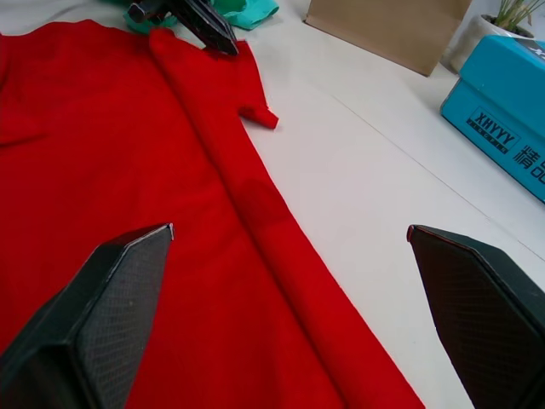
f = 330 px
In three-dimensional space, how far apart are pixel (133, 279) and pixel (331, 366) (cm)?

~12.0cm

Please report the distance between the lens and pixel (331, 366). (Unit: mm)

~157mm

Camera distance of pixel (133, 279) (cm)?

~7.3cm

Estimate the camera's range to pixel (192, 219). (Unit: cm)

~19.9cm

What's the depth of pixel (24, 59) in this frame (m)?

~0.253m

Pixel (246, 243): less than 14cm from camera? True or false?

false

